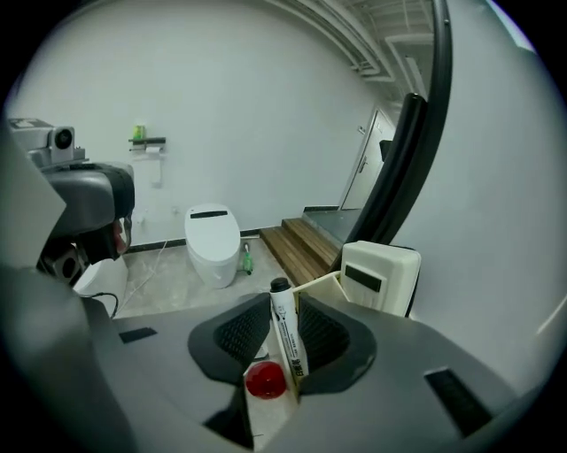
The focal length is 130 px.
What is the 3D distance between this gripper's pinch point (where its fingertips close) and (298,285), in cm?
117.7

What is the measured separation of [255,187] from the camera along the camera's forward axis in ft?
4.627

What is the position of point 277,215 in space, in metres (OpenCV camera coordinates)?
(-0.088, -0.157, 1.791)

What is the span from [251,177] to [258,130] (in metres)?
0.470

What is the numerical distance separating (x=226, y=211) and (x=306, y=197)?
45.61 inches

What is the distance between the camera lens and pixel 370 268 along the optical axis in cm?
10.1

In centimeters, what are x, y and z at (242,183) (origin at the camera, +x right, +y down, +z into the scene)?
(-43.5, -45.2, 131.4)

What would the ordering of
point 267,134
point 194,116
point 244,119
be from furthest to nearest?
point 267,134, point 244,119, point 194,116

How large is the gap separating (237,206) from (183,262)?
806 millimetres

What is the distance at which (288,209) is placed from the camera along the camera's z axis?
182.6 centimetres

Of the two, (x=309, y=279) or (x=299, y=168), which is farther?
(x=299, y=168)

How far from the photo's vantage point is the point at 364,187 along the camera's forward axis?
2500 millimetres

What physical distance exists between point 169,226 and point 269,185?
1167mm

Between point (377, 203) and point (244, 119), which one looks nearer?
point (377, 203)

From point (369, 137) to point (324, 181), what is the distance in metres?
1.244

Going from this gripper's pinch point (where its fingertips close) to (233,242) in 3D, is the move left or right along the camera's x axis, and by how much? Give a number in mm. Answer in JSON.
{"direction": "left", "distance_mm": 353}

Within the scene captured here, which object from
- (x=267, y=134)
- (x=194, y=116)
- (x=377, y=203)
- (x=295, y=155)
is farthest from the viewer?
(x=295, y=155)

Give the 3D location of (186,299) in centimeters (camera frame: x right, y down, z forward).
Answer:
(-77.0, 57.2, 83.7)

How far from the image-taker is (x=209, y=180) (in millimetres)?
1131

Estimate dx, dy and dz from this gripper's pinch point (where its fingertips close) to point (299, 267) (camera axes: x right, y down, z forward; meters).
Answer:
(0.166, 0.362, 1.215)

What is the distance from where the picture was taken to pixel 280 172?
4.797 feet

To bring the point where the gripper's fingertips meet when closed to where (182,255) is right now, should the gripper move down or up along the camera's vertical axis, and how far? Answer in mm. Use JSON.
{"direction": "down", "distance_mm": 237}

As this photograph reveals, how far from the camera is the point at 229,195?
4.280 ft

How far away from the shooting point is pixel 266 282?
1192 millimetres

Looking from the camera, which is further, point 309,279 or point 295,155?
point 295,155

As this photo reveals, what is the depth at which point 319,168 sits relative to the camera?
1.696 metres

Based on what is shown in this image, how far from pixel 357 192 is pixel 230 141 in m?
2.436
